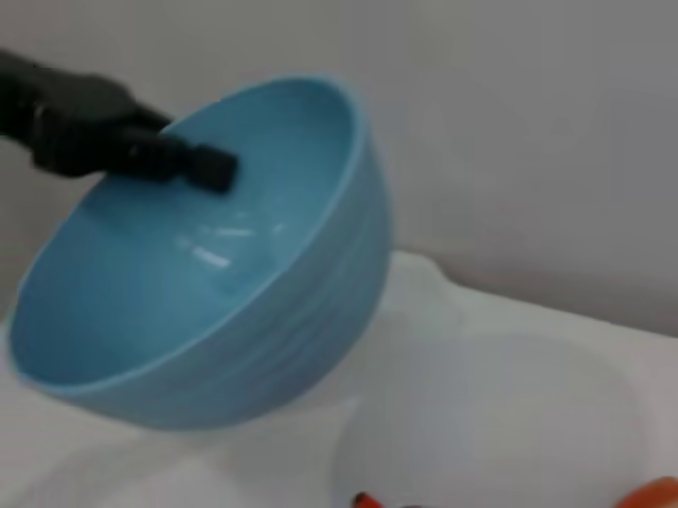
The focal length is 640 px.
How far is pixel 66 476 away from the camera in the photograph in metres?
0.39

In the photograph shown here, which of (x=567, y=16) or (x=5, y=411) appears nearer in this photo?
(x=567, y=16)

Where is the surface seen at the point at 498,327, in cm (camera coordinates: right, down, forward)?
(9.4, 4.4, 39.6)

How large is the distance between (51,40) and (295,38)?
0.31 meters

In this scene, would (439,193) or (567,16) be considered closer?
(567,16)

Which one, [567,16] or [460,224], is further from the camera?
[460,224]

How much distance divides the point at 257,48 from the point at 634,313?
308 mm

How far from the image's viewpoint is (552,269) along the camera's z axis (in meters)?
0.41

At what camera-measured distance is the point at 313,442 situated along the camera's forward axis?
13.98 inches

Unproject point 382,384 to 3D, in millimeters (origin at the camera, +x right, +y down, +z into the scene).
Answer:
(22, 77, 382)

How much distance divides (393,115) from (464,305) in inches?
5.26

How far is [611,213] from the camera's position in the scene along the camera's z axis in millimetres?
359

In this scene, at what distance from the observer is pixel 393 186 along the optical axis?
1.514ft

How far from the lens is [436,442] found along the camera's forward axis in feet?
1.09

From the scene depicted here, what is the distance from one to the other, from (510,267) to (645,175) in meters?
0.12

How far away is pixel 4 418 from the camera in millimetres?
467

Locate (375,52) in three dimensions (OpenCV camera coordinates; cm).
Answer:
(1.8, -12.5, 39.7)

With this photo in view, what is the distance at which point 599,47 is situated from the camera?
0.30m

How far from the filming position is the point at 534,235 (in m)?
0.40

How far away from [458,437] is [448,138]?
0.592ft

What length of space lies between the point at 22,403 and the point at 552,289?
386mm
